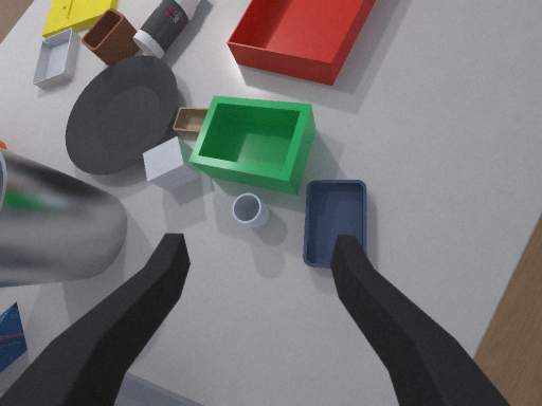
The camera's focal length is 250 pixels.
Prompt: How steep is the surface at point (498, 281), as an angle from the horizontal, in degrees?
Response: 0°.

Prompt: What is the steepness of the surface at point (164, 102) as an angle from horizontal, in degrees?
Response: 22°.

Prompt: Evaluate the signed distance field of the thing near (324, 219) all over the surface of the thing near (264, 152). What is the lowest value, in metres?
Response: 0.01 meters.

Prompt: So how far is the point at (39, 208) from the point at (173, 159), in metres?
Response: 0.13 meters.

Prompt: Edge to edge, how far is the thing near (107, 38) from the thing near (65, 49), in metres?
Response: 0.07 meters.

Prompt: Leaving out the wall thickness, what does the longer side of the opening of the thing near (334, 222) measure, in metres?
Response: 0.08 meters.

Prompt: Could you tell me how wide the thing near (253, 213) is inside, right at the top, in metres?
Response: 0.03 meters.

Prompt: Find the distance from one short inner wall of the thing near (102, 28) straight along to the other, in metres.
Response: 0.07 meters.

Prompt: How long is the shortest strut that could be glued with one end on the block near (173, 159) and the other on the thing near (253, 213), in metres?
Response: 0.08 meters.

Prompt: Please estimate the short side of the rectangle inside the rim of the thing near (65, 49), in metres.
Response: 0.07 meters.

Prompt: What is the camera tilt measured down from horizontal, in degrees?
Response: 68°.

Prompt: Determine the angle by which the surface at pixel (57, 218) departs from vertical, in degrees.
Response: 2°.

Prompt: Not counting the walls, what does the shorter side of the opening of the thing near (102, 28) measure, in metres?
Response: 0.04 meters.

